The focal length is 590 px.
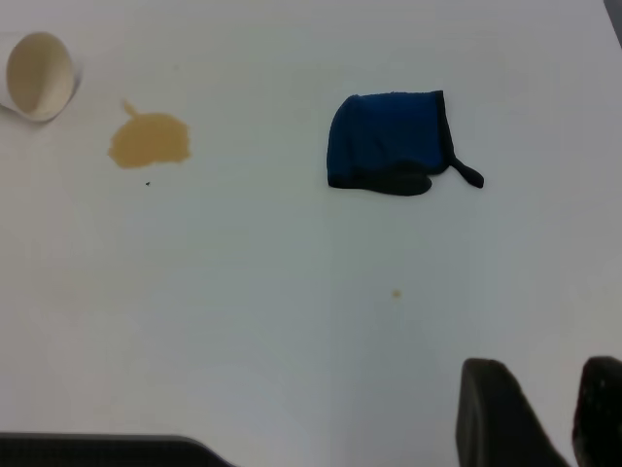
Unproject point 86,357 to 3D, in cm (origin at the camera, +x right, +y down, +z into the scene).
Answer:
(-18.1, 9.9, 49.3)

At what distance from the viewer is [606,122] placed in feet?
2.013

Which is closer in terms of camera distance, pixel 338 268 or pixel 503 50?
pixel 338 268

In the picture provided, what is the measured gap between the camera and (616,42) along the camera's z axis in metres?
0.676

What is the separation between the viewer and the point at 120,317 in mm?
511

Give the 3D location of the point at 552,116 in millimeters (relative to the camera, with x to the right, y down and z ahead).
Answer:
(256, -127, 619)

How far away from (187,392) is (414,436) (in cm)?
18.1

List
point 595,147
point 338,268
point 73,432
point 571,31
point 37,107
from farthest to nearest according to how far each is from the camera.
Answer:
1. point 571,31
2. point 37,107
3. point 595,147
4. point 338,268
5. point 73,432

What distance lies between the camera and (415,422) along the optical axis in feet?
1.502

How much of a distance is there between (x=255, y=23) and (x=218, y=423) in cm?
46.9

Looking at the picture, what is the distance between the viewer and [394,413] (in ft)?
1.516

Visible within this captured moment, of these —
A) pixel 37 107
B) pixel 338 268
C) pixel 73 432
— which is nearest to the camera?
pixel 73 432

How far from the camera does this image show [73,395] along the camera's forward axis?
47.6 cm

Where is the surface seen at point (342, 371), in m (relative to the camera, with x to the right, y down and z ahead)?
(0.030, 0.108, 0.481)

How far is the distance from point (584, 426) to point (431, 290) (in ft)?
1.295

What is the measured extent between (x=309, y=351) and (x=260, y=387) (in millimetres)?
49

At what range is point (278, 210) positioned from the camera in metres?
0.566

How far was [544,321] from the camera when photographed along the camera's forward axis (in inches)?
19.68

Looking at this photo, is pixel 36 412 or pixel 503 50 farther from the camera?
pixel 503 50

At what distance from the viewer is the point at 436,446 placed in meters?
0.449

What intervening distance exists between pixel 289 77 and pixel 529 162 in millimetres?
270

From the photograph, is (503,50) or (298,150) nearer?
(298,150)

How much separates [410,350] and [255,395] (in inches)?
5.19
